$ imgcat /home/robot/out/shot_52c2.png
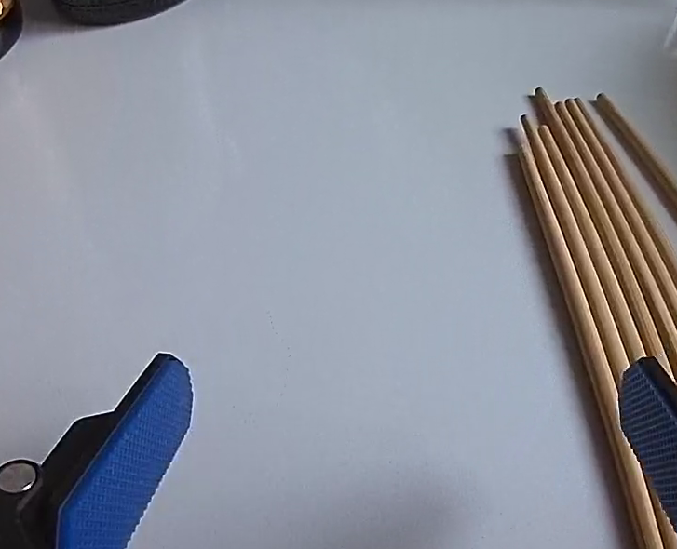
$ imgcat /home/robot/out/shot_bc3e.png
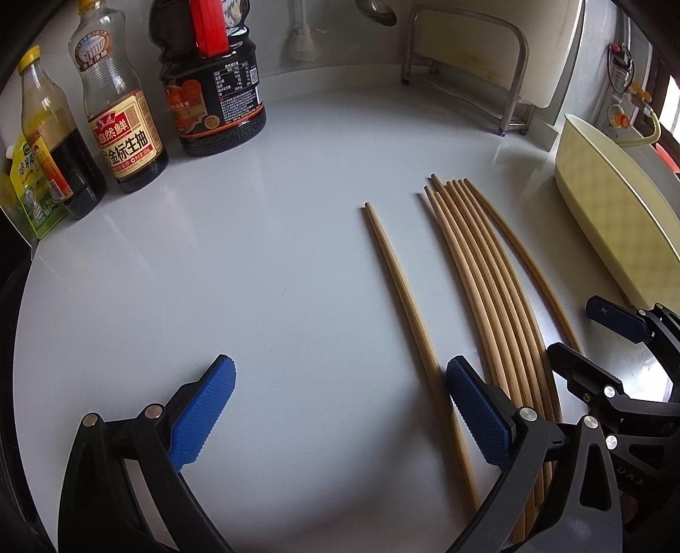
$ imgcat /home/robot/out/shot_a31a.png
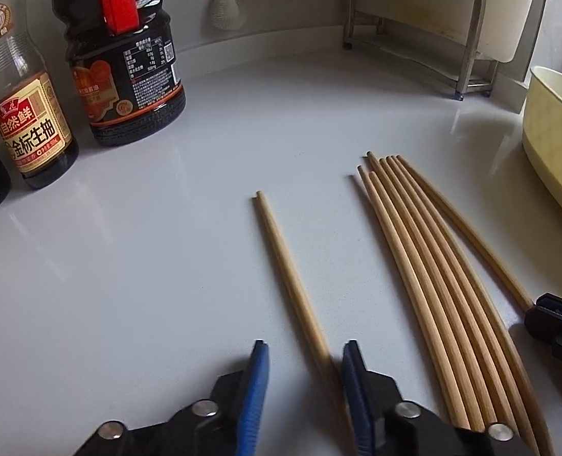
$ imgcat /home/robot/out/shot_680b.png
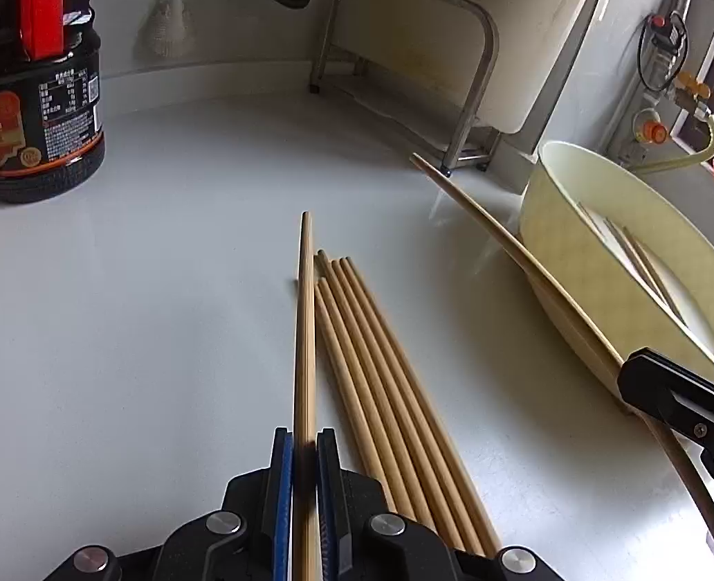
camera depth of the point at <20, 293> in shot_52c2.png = 17.5 cm
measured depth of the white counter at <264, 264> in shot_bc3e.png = 14.7 cm
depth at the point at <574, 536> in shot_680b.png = 16.8 cm
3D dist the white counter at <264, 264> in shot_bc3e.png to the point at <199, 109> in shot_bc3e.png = 17.5 cm
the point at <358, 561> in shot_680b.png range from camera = 6.9 cm
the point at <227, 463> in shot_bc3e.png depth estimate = 9.0 cm
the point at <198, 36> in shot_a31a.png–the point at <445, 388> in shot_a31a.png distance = 43.2 cm
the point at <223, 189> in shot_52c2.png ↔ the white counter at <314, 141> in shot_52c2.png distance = 4.0 cm
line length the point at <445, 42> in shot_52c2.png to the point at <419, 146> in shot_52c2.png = 7.3 cm
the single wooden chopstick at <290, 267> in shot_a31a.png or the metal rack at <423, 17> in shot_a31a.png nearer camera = the single wooden chopstick
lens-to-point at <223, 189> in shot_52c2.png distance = 19.9 cm
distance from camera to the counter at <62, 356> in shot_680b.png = 16.1 cm
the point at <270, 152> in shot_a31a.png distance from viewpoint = 22.8 cm
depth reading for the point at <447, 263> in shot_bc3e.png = 14.7 cm
